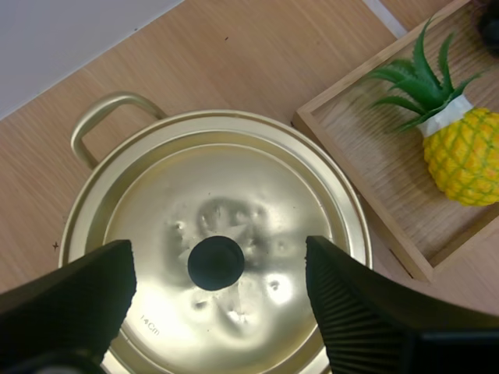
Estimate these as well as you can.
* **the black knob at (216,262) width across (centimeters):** 2.9
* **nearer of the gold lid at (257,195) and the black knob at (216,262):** black knob
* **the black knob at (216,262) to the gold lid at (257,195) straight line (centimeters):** 4.8
